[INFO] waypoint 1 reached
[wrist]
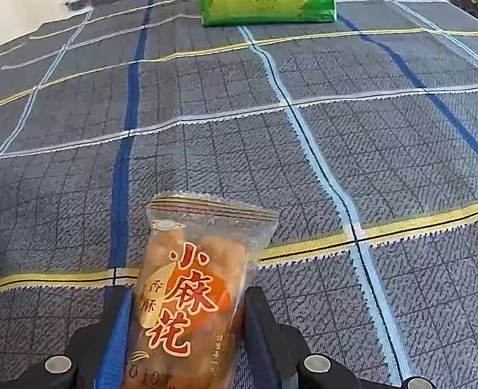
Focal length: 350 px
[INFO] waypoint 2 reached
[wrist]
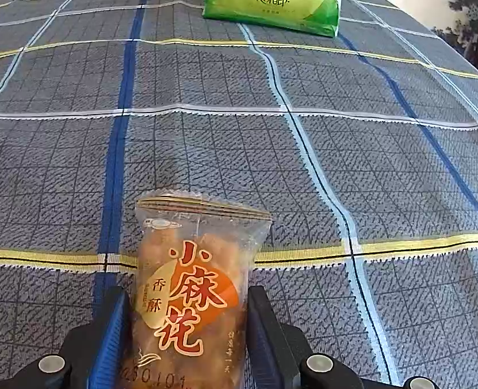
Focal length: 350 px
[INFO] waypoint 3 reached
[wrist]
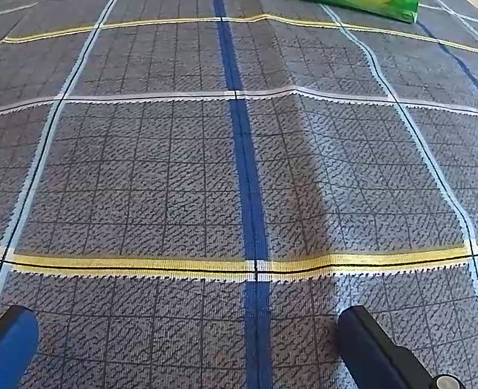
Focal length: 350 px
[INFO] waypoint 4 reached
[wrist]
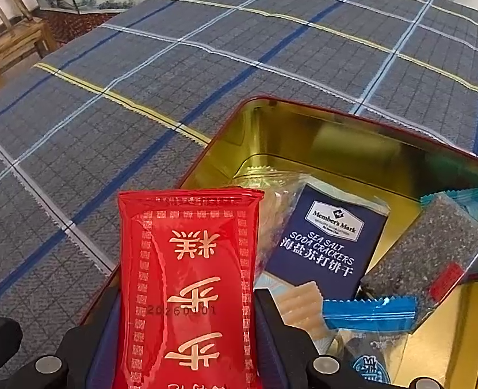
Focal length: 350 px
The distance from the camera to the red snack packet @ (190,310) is 10.8 centimeters.
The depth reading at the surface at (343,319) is 13.6 centimeters.
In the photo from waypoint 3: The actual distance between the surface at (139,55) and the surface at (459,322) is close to 23.9 centimeters.
